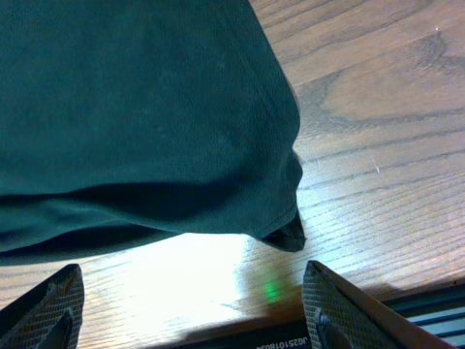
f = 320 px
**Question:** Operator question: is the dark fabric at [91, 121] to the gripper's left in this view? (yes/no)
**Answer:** Yes.

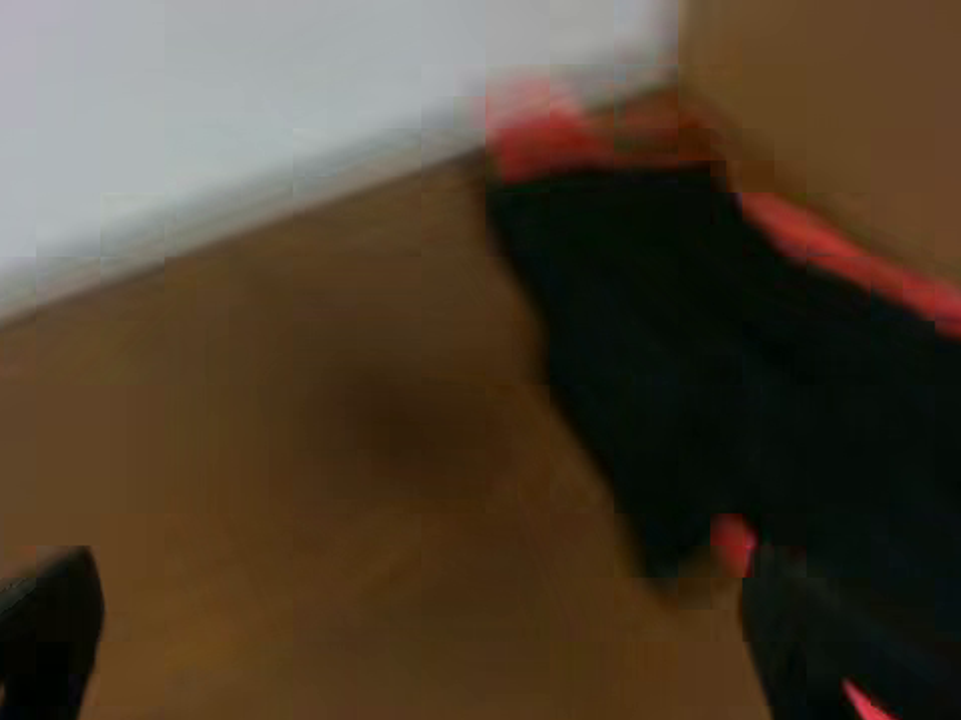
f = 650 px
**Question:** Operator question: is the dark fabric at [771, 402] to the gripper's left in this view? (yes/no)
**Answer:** No.

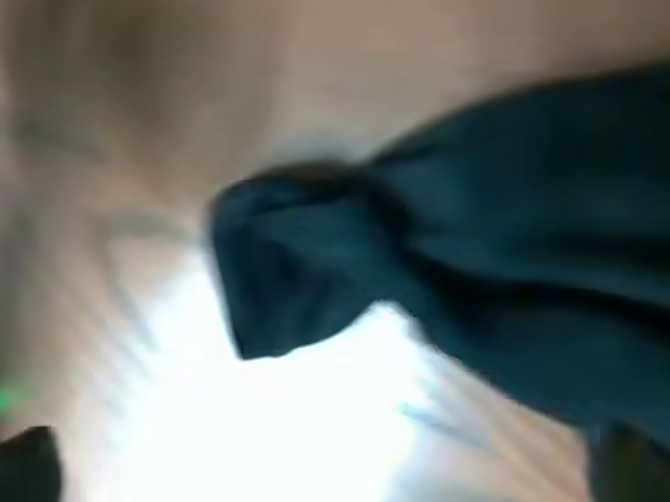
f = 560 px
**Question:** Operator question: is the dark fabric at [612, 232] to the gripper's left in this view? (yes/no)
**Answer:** No.

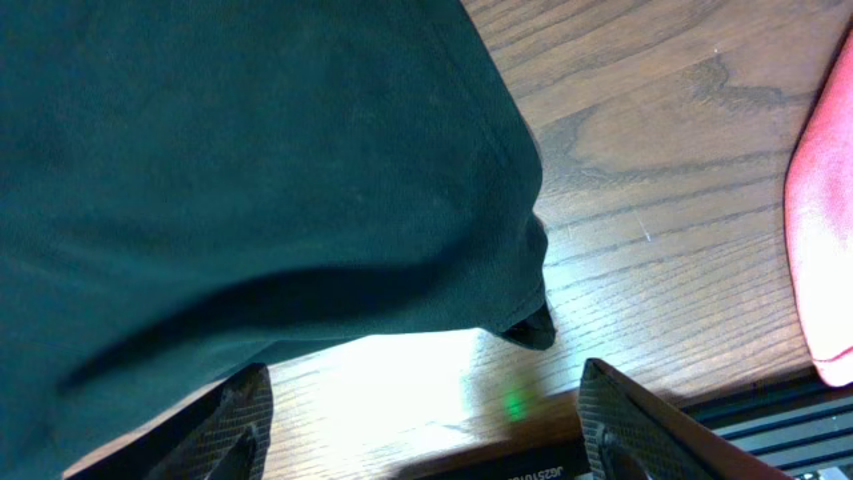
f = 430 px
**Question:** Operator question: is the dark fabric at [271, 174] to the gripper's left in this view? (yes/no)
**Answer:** Yes.

